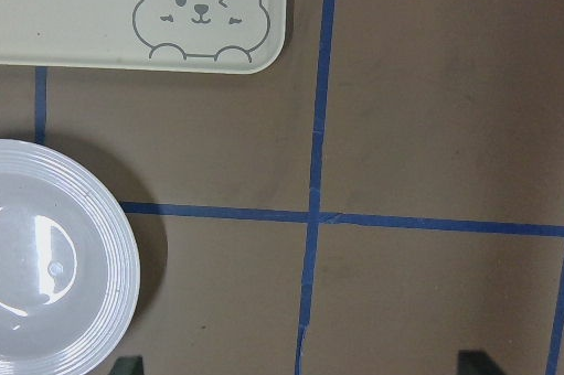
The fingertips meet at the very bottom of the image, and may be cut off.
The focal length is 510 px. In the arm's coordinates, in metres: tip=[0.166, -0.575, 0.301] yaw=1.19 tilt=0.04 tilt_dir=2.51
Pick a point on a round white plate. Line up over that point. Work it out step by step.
Round white plate: at (22, 259)
Spot straight below the gripper: (270, 219)
Gap right in the picture ~ -0.224 m
Gap up in the picture ~ -0.032 m
Picture right, in the arm's axes = (cos(yaw), sin(yaw)) = (cos(1.19), sin(1.19)) = (0.372, 0.928)
Picture up, in the arm's axes = (-sin(yaw), cos(yaw)) = (-0.928, 0.372)
Move = gap right * picture right + gap up * picture up = -0.224 * (0.372, 0.928) + (-0.032) * (-0.928, 0.372) = (-0.054, -0.220) m
Goal = tip + move = (0.166, -0.575) + (-0.054, -0.220) = (0.112, -0.795) m
Length of the move = sqrt((-0.054)**2 + (-0.220)**2) = 0.227 m
Lined up before moving (within 0.02 m)? 0.227 >= 0.02, so no
